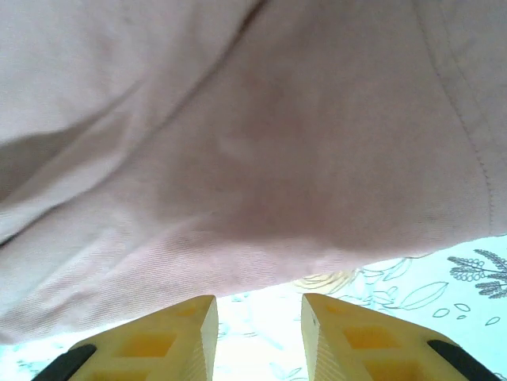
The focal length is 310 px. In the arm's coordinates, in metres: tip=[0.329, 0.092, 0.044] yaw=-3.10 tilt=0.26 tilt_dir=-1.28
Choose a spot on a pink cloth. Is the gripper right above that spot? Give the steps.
Pink cloth: pixel (196, 147)
Going straight down, the gripper lands at: (264, 262)
Error right in the image ≈ -0.025 m
Error up in the image ≈ 0.047 m
Image right, in the arm's axes = (cos(yaw), sin(yaw)) = (cos(-3.10), sin(-3.10)) = (-0.999, -0.042)
Image up, in the arm's axes = (-sin(yaw), cos(yaw)) = (0.042, -0.999)
Move = error right · image right + error up · image up = -0.025 · (-0.999, -0.042) + 0.047 · (0.042, -0.999) = (0.027, -0.046) m
Target = tip + move = (0.329, 0.092) + (0.027, -0.046) = (0.356, 0.046) m
Distance to move = √(0.027² + (-0.046)²) = 0.053 m
Lined up (within 0.02 m)? 0.053 ≥ 0.02, so no
